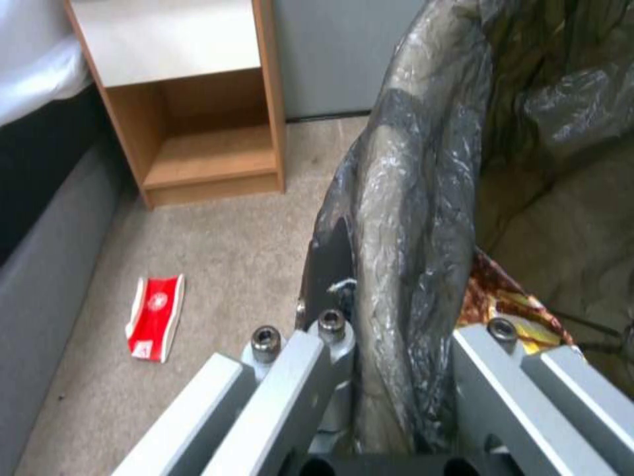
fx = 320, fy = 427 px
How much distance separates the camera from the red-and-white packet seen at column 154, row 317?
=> It's 0.67 m away.
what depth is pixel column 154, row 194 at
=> Somewhere near 0.89 m.
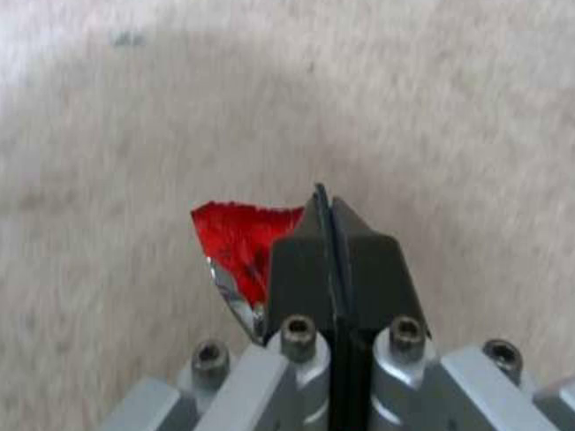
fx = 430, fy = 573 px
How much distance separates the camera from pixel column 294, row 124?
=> It's 0.30 m away.
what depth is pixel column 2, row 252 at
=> Somewhere near 0.22 m.
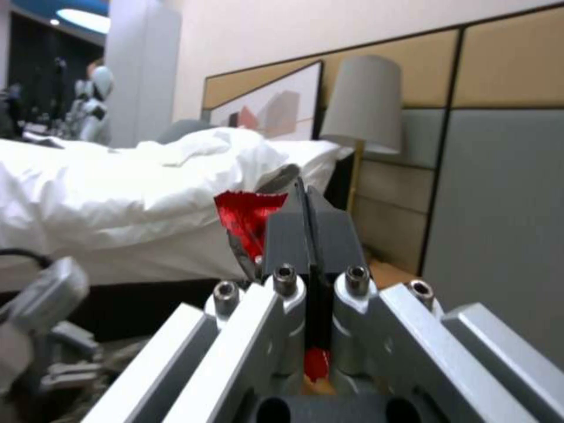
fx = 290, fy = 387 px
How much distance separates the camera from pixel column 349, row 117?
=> It's 0.97 m away.
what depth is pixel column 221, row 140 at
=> Somewhere near 1.11 m.
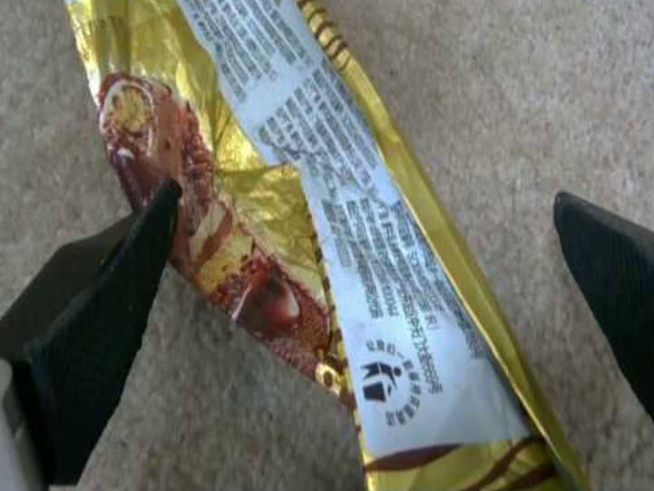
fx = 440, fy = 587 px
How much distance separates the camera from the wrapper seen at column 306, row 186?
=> It's 0.12 m away.
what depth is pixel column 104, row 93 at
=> Somewhere near 0.12 m.
